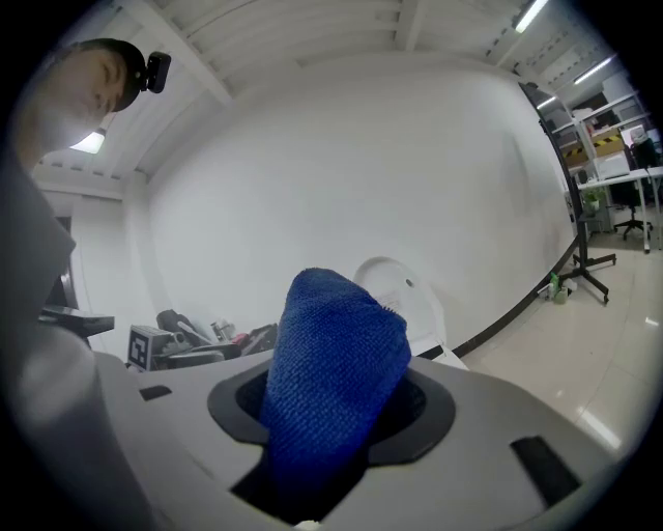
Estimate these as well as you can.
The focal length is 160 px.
Measured from the camera, the lid at pixel (401, 292) is 0.70 m away.
The estimated depth of the spot at pixel (323, 144) from the camera is 0.80 m.
In the real scene, the spot at pixel (409, 248) and the lid at pixel (401, 292) are separated by 0.28 m, point to point.
The spot at pixel (390, 286) sits 0.70 m from the camera.
In this image, the depth of the spot at pixel (390, 174) is roughly 0.80 m.
The estimated depth of the spot at pixel (409, 248) from the camera is 0.82 m.
The depth of the spot at pixel (326, 262) is 0.83 m.
